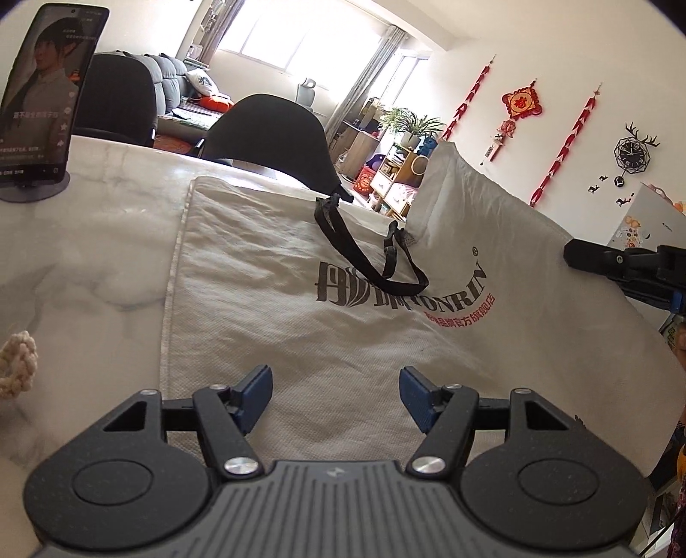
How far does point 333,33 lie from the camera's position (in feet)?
11.940

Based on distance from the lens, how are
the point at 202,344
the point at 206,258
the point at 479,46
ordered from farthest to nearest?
the point at 479,46, the point at 206,258, the point at 202,344

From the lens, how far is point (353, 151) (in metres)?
4.179

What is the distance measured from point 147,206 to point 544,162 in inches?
111.28

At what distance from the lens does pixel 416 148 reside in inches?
129.22

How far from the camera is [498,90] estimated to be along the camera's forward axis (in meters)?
2.441

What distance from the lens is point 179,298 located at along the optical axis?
180 millimetres

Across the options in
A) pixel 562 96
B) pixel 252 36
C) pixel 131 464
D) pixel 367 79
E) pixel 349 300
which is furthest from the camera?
pixel 367 79

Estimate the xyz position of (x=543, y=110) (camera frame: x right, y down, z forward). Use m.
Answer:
(1.851, -1.657, 2.017)

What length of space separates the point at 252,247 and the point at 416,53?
513.7 centimetres

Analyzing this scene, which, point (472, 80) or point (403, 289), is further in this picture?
point (472, 80)

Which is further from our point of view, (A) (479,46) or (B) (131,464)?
(A) (479,46)

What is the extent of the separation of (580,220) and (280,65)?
4455 mm

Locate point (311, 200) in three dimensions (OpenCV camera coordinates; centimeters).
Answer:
(-3.4, -13.8, 44.2)

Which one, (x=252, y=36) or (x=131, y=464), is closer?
(x=131, y=464)

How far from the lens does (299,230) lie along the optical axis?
0.326 metres

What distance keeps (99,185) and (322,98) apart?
513.4 cm

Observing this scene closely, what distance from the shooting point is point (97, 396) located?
110mm

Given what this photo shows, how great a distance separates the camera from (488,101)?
2554mm

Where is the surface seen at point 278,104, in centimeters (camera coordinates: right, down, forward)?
(-19.6, -65.5, 93.5)

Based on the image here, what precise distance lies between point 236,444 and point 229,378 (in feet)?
0.302

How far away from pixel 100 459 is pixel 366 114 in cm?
545.4

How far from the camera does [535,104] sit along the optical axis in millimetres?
2086
